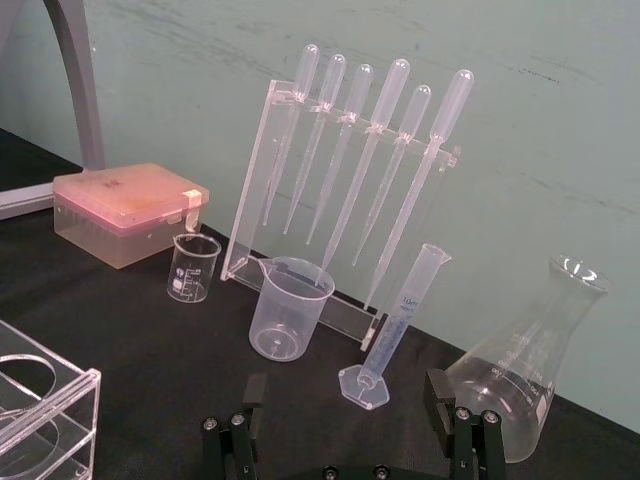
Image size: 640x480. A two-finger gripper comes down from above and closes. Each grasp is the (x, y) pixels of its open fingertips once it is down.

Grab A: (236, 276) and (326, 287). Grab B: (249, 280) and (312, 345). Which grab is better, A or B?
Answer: B

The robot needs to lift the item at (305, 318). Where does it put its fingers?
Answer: [[240, 291], [335, 324]]

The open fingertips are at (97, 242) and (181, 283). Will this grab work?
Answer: No

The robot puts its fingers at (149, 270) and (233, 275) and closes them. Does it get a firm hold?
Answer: No

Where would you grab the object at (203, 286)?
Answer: [[164, 255], [222, 291]]

